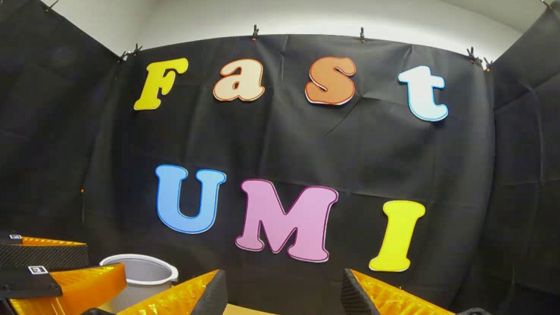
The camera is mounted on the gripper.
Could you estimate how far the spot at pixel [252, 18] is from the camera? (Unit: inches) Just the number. 70
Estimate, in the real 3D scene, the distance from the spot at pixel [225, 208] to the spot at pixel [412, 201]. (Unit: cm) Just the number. 106
